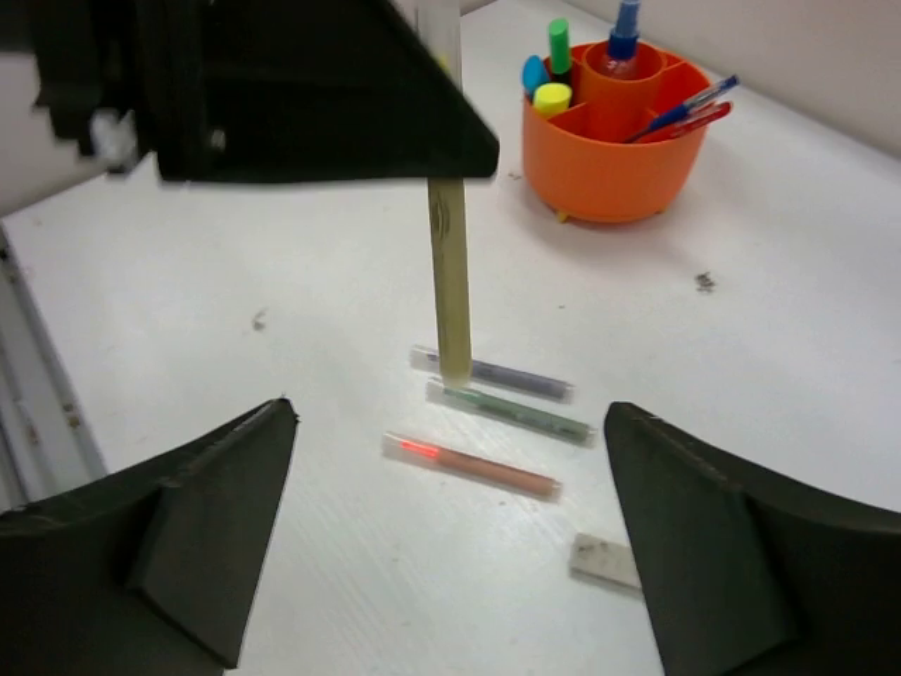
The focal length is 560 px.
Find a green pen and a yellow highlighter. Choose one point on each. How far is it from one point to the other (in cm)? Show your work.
Green pen: pixel (468, 400), depth ~ 38.4 cm
Yellow highlighter: pixel (552, 99), depth ~ 40.2 cm
Difference in the image plane ~ 22.6 cm
Depth difference = 40.2 - 38.4 = 1.8 cm
Straight-line distance = sqrt(difference in the image plane**2 + depth difference**2) = sqrt(22.6**2 + 1.8**2) = 22.7 cm
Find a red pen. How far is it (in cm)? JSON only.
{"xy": [708, 113], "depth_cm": 38.0}
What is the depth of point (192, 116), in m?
0.11
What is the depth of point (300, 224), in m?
0.50
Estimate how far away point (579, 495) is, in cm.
34.4
